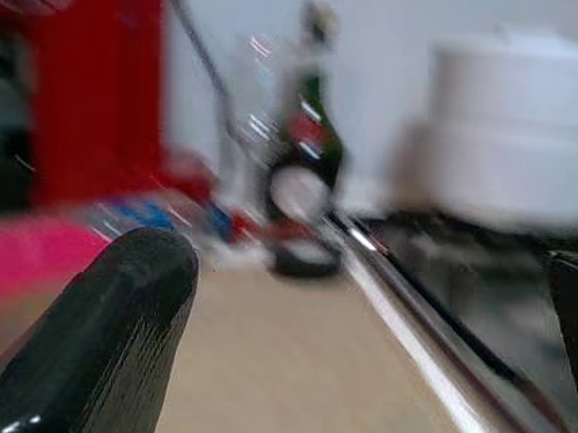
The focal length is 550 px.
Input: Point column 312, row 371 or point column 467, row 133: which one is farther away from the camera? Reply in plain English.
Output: Depth comparison of point column 312, row 371 and point column 467, row 133: the farther is point column 467, row 133.
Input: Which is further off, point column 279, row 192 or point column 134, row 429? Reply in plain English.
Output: Ranking point column 279, row 192 and point column 134, row 429 by depth, the farther comes out as point column 279, row 192.
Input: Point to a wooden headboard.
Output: I can't find the wooden headboard in this picture.
